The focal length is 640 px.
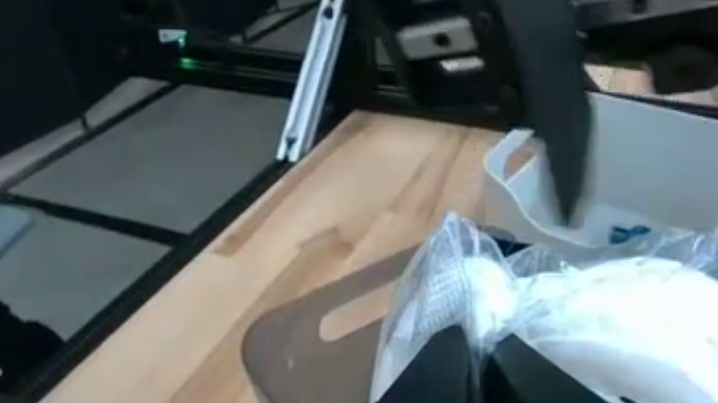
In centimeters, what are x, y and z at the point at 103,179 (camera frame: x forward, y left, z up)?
(227.5, 85.9, 6.8)

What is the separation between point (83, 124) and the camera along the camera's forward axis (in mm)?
2649

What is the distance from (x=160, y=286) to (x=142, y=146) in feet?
7.17

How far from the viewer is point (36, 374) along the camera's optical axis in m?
0.35

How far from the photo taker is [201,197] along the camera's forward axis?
2139mm

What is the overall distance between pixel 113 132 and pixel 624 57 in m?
2.62

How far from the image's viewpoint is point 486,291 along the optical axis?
100 millimetres

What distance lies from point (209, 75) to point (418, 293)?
0.63 m

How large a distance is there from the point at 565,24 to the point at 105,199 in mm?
2191

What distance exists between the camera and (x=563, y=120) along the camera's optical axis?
144mm

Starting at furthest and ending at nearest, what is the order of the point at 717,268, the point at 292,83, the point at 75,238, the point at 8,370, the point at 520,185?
the point at 75,238, the point at 292,83, the point at 520,185, the point at 8,370, the point at 717,268

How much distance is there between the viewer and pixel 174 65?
71.9 cm

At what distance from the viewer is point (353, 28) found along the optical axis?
0.58m

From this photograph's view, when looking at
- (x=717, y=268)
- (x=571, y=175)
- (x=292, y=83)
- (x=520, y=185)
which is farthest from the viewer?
(x=292, y=83)

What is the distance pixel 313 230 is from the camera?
456 mm

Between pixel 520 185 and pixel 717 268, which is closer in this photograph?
pixel 717 268

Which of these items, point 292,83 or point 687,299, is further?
point 292,83

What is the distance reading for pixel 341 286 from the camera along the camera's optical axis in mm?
278

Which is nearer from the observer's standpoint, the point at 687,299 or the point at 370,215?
the point at 687,299

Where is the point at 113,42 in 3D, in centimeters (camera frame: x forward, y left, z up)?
(71.3, 25.5, 16.5)

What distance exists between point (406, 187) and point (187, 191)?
1.77 m

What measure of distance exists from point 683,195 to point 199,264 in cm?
32.3

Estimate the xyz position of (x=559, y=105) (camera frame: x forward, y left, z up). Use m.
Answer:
(0.147, -0.047, 0.022)
